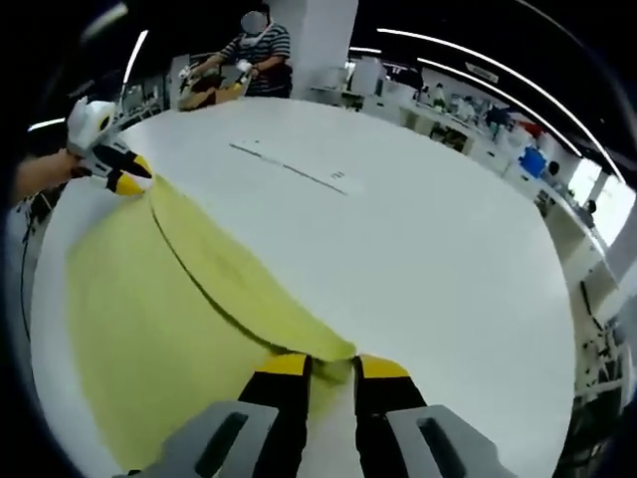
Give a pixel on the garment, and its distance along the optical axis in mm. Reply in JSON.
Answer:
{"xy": [159, 309], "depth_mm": 118}

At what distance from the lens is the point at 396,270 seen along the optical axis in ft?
0.61

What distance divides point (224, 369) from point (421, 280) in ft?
0.58

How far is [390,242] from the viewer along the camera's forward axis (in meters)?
0.21

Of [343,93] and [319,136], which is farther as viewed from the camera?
[343,93]

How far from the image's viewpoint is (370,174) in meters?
0.31

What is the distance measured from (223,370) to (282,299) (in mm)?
65

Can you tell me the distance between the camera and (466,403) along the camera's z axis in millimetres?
104

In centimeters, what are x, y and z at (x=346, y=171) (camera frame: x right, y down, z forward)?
(2.7, -12.8, 30.5)

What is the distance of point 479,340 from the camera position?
14.2cm

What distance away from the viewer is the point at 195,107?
2.407ft

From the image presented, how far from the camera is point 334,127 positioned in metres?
0.48

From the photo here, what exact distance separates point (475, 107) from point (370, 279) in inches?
227.78

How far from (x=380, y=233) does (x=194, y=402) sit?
0.733 feet

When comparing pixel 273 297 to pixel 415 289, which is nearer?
pixel 273 297

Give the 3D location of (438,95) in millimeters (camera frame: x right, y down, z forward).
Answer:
(2687, -3954, 3544)

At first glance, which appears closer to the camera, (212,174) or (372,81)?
(212,174)

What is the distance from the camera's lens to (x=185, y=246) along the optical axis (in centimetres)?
16.0
